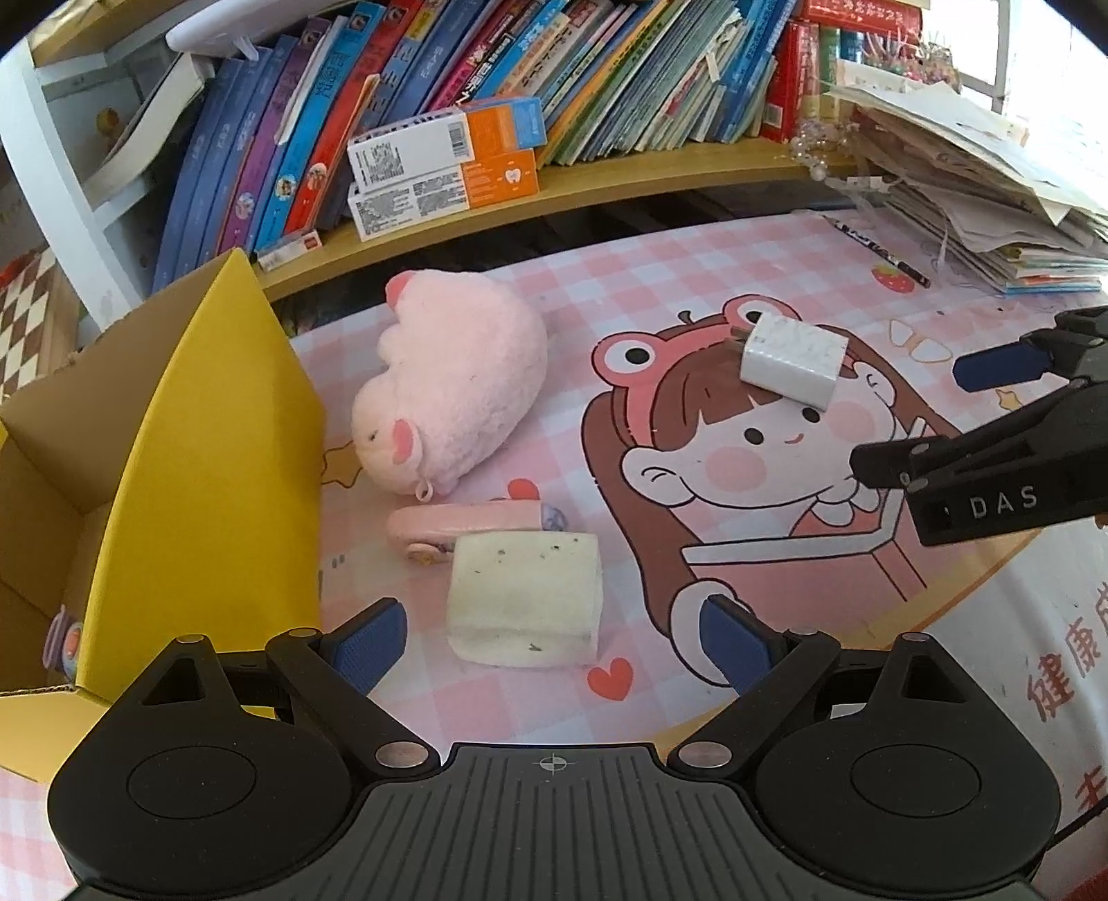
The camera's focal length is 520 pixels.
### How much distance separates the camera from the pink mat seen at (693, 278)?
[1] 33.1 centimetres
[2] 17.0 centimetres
1

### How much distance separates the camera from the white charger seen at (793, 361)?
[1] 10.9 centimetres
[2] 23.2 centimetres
2

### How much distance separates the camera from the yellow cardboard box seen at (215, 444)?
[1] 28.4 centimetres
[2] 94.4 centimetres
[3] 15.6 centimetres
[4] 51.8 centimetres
3

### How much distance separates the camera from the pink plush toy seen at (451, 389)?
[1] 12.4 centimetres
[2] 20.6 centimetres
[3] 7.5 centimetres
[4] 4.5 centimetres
2

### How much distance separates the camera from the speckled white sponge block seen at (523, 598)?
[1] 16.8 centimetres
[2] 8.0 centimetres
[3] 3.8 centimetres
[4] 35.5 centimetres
1

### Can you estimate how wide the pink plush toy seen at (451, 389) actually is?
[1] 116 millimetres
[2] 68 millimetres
2

